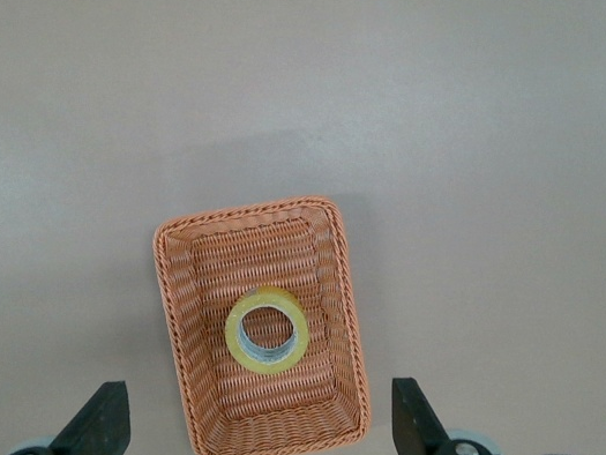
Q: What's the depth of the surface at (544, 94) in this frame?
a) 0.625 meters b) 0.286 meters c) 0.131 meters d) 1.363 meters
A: a)
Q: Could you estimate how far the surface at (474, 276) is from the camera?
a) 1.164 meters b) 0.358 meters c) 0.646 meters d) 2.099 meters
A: c)
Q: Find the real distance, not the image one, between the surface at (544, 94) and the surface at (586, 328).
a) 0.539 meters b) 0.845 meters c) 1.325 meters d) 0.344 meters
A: d)
